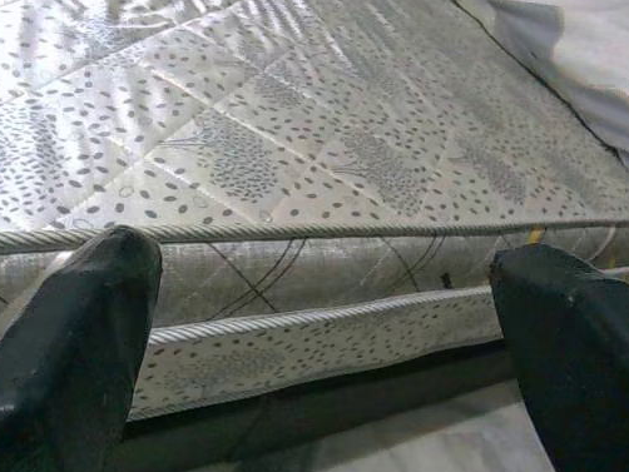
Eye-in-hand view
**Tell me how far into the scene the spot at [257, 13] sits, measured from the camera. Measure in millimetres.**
Close to 616 mm.

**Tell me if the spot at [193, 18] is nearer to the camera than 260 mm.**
Nope

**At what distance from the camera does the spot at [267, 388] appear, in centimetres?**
Approximately 50.5 cm.

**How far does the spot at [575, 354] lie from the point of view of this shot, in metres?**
That's 0.075 m.

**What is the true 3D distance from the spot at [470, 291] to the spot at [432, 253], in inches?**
Around 3.3 in.

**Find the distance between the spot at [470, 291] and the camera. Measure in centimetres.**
Estimated at 51.3 cm.

